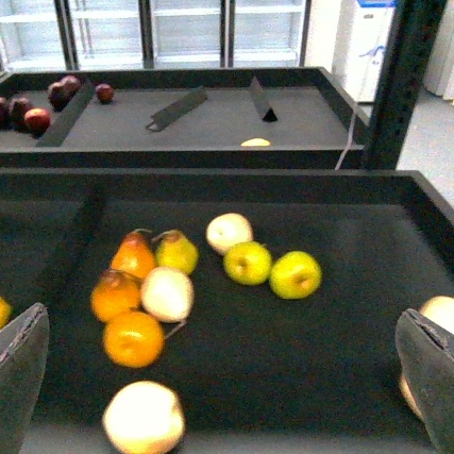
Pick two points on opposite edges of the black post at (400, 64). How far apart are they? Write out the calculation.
True size ≈ 8.0 cm
Edges: (385, 60), (424, 72)
Size in the image = sqrt((424 - 385)^2 + (72 - 60)^2) = 41 px
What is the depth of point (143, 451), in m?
0.429
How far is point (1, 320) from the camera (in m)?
0.606
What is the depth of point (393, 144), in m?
0.921
